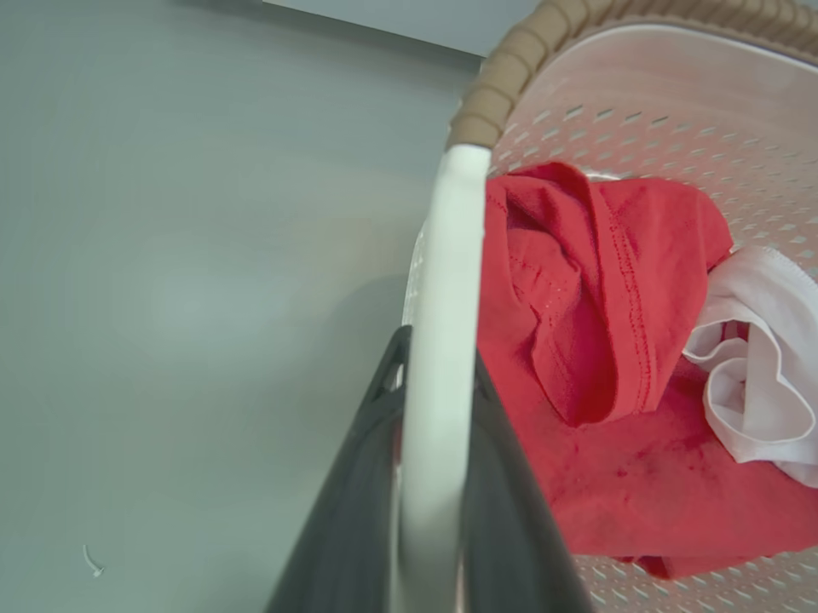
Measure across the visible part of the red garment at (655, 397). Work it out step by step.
Actual size ≈ 20.2 cm
Endpoints: (504, 176), (764, 555)
Size in the image = sqrt((764 - 504)^2 + (555 - 176)^2) = 460 px
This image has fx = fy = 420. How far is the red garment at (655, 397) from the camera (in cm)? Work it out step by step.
Distance from the camera = focal length * actual size / size in the image = 420 * 20.2 / 460 = 18.4 cm
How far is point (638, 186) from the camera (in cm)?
20.0
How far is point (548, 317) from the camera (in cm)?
16.5
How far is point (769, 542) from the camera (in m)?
0.18
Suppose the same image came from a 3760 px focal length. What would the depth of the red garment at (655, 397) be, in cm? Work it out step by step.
Distance from the camera = focal length * actual size / size in the image = 3760 * 20.2 / 460 = 165.1 cm
